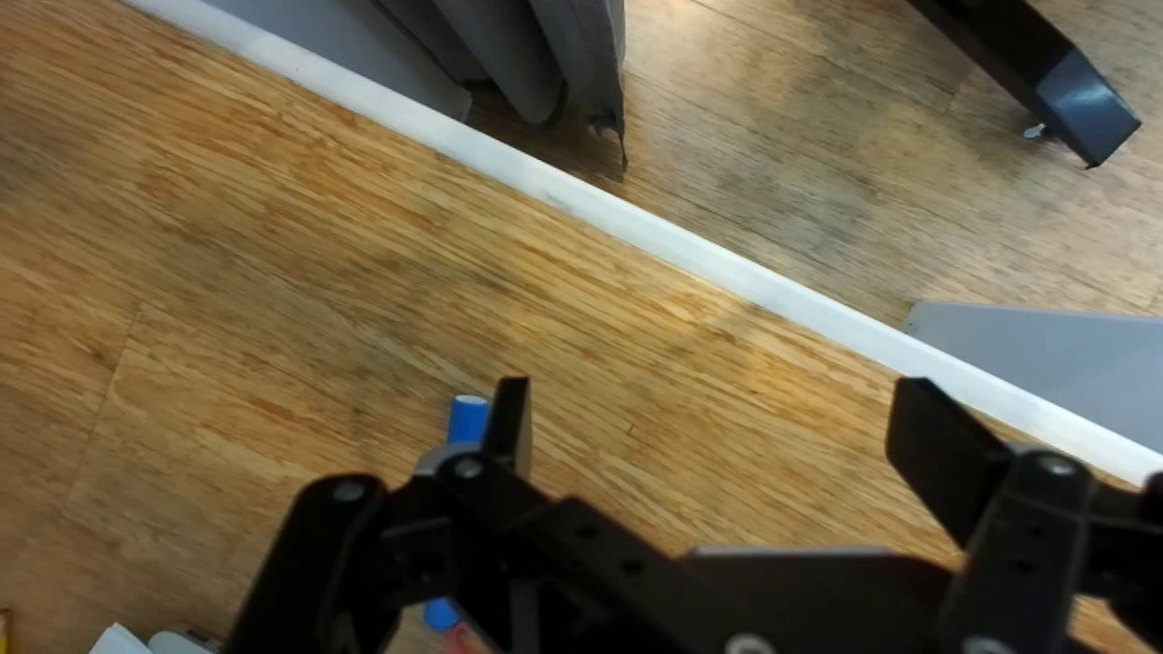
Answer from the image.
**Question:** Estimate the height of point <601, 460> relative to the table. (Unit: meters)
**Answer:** It's 0.000 m up.

